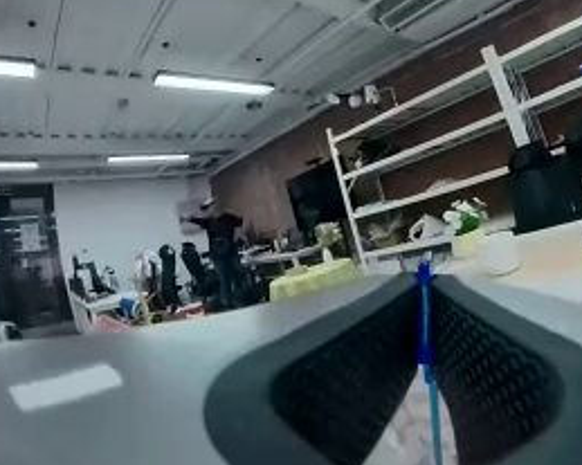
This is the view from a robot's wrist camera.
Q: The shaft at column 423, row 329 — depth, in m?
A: It's roughly 0.106 m from the lens.
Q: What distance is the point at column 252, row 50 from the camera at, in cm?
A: Close to 328.0 cm.
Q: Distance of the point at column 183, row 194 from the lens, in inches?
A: Roughly 249.4 in from the viewpoint.
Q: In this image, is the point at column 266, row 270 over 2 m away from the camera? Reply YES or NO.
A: YES
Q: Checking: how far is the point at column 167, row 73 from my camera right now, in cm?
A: 287.4 cm from the camera.
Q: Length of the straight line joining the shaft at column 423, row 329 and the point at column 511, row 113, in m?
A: Just about 2.522 m.
